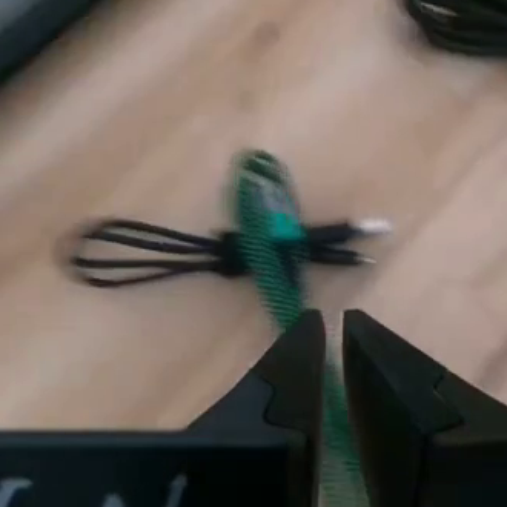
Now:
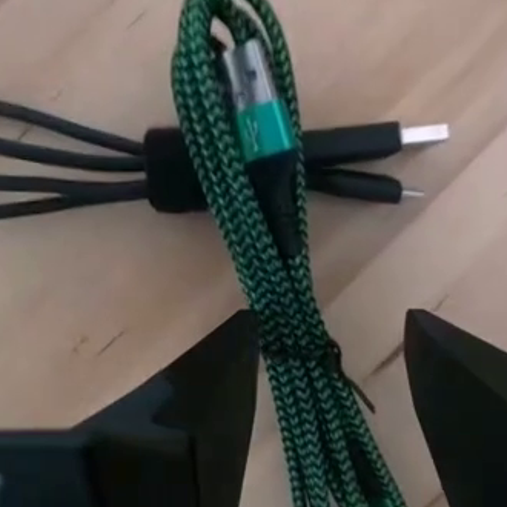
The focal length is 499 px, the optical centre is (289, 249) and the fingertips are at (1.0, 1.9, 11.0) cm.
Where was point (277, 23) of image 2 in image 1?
[287, 172]
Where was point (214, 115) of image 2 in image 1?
[256, 219]
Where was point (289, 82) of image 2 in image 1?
[296, 203]
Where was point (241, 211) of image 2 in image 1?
[270, 270]
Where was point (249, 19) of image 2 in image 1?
[271, 170]
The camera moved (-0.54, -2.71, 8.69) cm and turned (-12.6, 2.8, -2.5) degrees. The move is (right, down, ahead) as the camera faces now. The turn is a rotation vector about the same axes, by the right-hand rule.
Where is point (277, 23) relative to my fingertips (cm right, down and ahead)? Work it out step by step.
Same point in image 1: (287, 172)
Lens distortion: small
With the camera's turn undone = (287, 172) rotated by (12.6, -2.8, 2.5) degrees = (268, 53)
Parallax in y = 53 - 23 = 30 px
Pixels from centre = 53 - 249 = -196 px
Depth = (focal length * move down - pixels from centre * move ahead) / parallax = (499 * (-2.71) - (-196) * 8.69) / 30 = (-1352.29 - (-1703.24)) / 30 = 350.95 / 30 = 11.7 cm
Right of the camera = (x - centre x) * depth / focal length = (277 - 289) * 11.7 / 499 = -0.3 cm
Down from the camera = (y - centre y) * depth / focal length = (23 - 249) * 11.7 / 499 = -5.3 cm
From the fingertips = (right, down, depth) - fingertips = (-0.3, -5.3, 11.7) - (1.0, 1.9, 11.0) = (-1.3, -7.2, 0.7) cm
Between the fingers? no
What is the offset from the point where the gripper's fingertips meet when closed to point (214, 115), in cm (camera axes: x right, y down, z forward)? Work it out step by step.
Same point in image 1: (256, 219)
Lens distortion: small
With the camera's turn undone = (256, 219) rotated by (12.6, -2.8, 2.5) degrees = (233, 103)
Parallax in x = 233 - 214 = 19 px
Pixels from centre = 233 - 289 = -56 px
Depth = (focal length * move right - pixels from centre * move ahead) / parallax = (499 * (-0.54) - (-56) * 8.69) / 19 = (-269.46 - (-486.64)) / 19 = 217.18 / 19 = 11.4 cm
Right of the camera = (x - centre x) * depth / focal length = (214 - 289) * 11.4 / 499 = -1.7 cm
Down from the camera = (y - centre y) * depth / focal length = (115 - 249) * 11.4 / 499 = -3.1 cm
From the fingertips = (right, down, depth) - fingertips = (-1.7, -3.1, 11.4) - (1.0, 1.9, 11.0) = (-2.7, -5.0, 0.4) cm
Between the fingers? no
